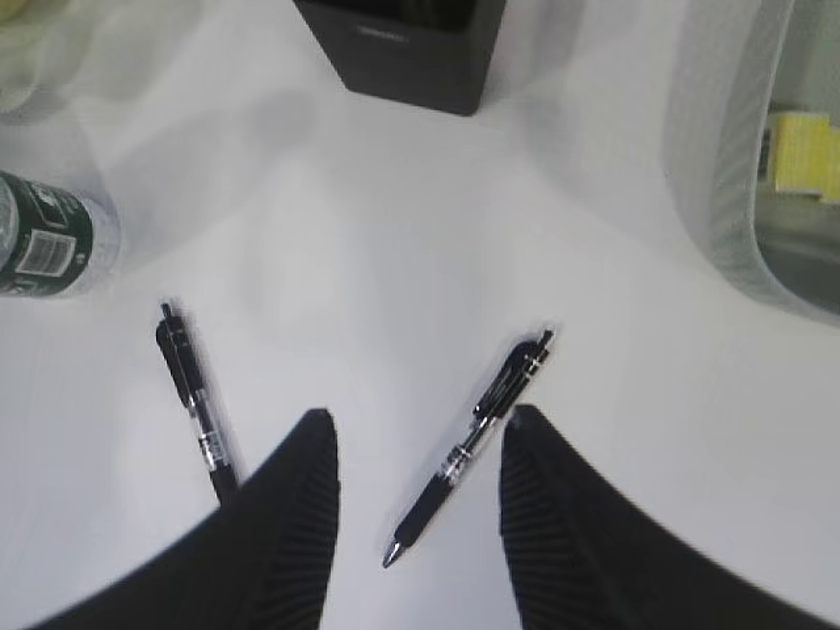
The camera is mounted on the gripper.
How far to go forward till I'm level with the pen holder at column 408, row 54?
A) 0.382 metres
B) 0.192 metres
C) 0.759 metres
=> B)
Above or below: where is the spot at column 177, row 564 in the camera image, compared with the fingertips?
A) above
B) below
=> B)
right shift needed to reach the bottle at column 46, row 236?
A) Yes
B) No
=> B)
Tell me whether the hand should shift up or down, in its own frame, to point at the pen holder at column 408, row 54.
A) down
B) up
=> B)
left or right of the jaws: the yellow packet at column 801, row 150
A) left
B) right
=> B)
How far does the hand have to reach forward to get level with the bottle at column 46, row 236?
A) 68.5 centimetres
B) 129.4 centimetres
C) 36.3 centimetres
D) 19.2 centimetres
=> D)
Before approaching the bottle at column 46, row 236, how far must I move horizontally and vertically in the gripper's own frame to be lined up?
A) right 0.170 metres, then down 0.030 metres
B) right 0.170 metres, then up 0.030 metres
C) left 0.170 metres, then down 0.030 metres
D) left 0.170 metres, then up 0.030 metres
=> C)
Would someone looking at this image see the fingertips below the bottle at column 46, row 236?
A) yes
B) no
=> A)
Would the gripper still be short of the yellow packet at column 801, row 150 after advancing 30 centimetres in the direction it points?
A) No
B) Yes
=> A)
